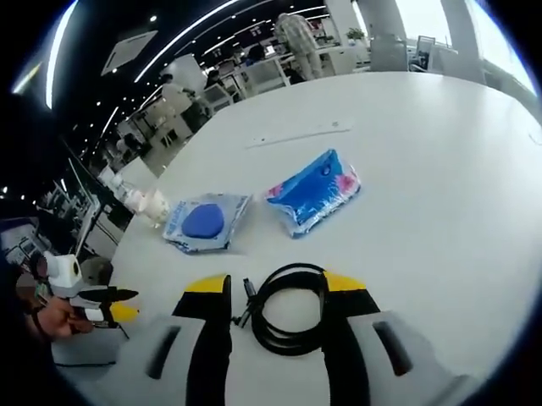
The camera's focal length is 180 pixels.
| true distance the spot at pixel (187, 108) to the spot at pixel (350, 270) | 381.1 cm |
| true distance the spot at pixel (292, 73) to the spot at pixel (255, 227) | 239.7 cm |
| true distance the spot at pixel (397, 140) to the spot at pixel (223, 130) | 62.9 cm |
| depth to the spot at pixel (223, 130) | 68.0 cm |
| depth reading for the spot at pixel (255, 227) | 28.4 cm |
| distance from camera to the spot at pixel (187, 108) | 293.6 cm |
